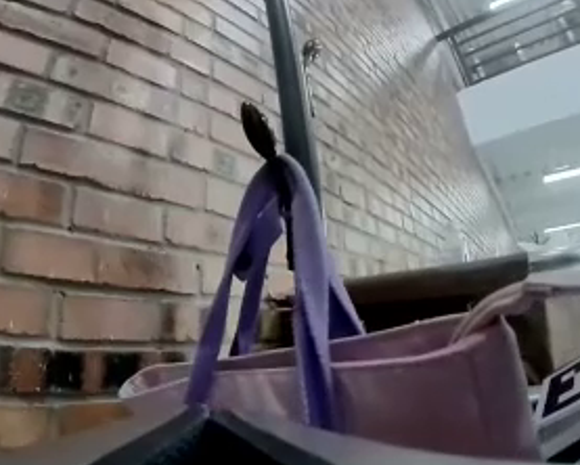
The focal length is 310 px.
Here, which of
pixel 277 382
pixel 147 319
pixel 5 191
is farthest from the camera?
pixel 147 319

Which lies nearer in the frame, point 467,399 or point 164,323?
point 467,399

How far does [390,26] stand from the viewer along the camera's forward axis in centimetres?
171.7

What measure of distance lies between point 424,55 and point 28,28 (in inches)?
105.32

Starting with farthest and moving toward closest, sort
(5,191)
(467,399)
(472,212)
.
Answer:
(472,212) → (5,191) → (467,399)

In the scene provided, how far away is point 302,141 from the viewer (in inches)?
9.51

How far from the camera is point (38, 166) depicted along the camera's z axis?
0.905 ft

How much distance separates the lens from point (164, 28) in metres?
0.456

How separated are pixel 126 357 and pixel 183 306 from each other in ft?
0.322

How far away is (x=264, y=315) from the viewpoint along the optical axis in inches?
19.44

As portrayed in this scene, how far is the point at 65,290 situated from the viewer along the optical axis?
27.8 cm

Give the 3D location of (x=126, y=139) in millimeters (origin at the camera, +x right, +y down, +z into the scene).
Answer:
(-208, -126, 369)

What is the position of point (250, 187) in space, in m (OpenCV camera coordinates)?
(-0.027, -0.032, 0.221)

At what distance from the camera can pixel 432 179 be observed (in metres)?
1.457

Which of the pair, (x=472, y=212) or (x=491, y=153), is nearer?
(x=472, y=212)

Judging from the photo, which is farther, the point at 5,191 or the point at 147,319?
the point at 147,319

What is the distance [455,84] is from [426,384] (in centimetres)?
424.0

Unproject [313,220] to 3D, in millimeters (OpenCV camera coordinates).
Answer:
(13, -7, 185)

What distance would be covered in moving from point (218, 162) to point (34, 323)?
34.6 centimetres

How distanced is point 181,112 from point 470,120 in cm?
355.6

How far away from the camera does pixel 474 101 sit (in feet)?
10.456

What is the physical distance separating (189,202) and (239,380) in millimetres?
301

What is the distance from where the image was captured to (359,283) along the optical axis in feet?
1.262
